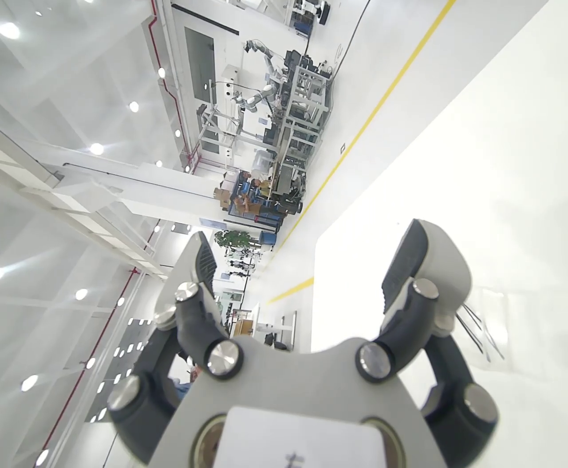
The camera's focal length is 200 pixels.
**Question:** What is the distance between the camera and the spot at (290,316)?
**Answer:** 317.5 cm

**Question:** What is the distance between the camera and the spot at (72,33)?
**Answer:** 325.7 cm

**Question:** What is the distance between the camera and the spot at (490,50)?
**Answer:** 111.1 cm

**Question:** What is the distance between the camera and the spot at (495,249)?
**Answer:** 27.0 cm

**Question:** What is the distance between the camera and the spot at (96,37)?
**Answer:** 361.7 cm

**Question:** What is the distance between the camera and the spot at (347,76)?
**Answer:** 343.4 cm

